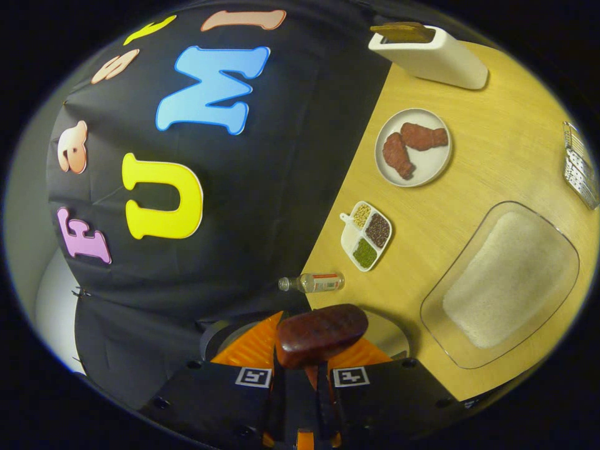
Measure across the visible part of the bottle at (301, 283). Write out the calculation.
True span ≈ 20.6 cm
Opposite edges: (277, 284), (343, 283)
Span in the image = sqrt((343 - 277)^2 + (284 - 283)^2) = 66 px
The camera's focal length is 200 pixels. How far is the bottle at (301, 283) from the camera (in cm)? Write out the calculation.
Distance = focal length * true span / span in the image = 200 * 20.6 / 66 = 62.4 cm
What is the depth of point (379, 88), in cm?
50.4
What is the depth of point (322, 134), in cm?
59.1
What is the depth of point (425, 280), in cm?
33.7
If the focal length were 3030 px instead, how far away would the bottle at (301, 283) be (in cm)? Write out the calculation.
Distance = focal length * true span / span in the image = 3030 * 20.6 / 66 = 945.7 cm
